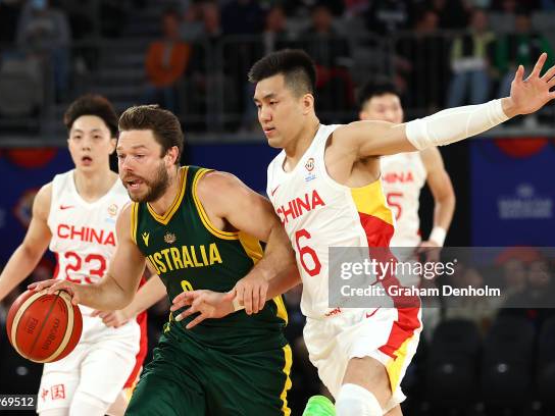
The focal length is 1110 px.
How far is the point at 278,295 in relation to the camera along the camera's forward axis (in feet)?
18.9

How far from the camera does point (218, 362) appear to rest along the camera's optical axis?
5.77m

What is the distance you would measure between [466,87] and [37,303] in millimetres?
7494

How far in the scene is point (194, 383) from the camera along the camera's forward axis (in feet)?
18.8

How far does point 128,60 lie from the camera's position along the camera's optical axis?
14398 millimetres

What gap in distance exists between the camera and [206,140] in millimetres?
12051

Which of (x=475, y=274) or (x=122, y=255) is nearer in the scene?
(x=122, y=255)

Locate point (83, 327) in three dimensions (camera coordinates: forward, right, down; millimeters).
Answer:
(6795, -1186, 731)

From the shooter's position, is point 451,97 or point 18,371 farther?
point 451,97

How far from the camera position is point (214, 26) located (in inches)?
543

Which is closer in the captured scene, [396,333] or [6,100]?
[396,333]

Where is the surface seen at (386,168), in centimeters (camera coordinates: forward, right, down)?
(847, 83, -30)

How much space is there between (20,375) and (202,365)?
5.04 m

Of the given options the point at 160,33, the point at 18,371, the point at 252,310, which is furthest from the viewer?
the point at 160,33

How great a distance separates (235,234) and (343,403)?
3.47 ft

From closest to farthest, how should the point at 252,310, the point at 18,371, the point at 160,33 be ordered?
the point at 252,310 < the point at 18,371 < the point at 160,33

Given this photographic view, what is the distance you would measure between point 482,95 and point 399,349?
22.9 feet

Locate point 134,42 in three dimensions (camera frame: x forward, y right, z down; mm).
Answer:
(13235, -1703, -1969)

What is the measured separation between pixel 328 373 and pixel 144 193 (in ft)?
4.55

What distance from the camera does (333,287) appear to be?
5.80 m

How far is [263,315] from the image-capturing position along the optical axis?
5922 mm

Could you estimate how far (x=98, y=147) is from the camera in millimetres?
7225

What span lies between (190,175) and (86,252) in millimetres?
1460
